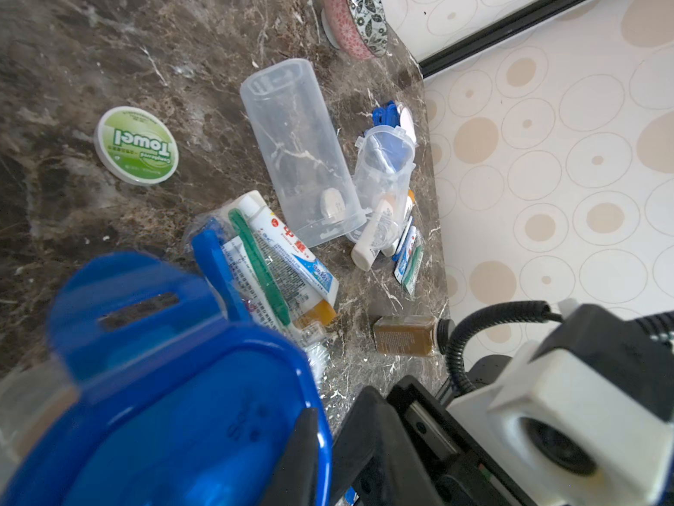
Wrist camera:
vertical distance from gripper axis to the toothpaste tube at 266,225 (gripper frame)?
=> 0.012 m up
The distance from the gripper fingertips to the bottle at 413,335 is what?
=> roughly 0.306 m
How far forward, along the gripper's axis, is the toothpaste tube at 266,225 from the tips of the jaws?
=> roughly 0.138 m
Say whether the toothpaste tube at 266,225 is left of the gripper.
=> yes
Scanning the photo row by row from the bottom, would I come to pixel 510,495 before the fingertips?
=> yes
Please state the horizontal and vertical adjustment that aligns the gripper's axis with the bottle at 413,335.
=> 0.091 m right; 0.170 m down
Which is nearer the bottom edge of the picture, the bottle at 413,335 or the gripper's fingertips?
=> the gripper's fingertips
